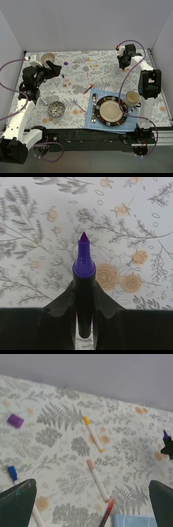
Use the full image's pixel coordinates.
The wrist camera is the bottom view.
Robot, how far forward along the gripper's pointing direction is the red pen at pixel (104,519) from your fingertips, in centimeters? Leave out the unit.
10.4

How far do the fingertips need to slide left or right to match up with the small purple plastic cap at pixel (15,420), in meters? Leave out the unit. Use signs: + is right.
-0.185

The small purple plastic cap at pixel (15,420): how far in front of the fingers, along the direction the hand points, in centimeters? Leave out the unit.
27.9

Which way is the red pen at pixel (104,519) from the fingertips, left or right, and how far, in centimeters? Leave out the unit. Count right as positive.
+2.4

